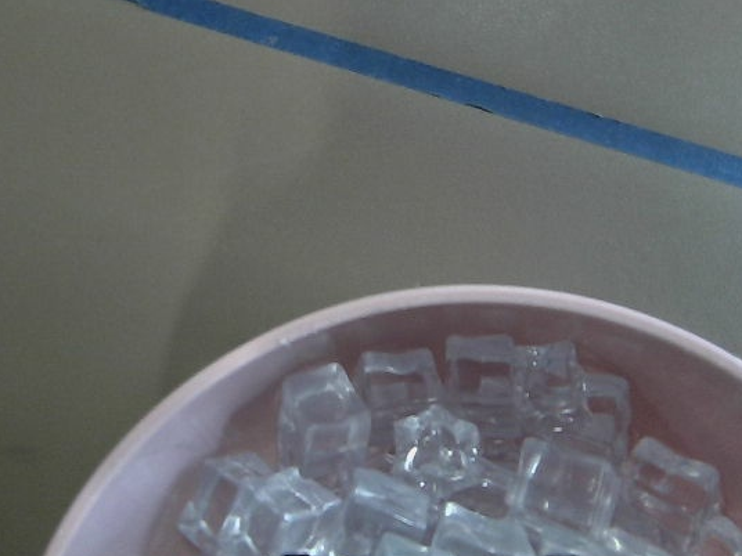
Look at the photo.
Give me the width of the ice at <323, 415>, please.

About 27 mm

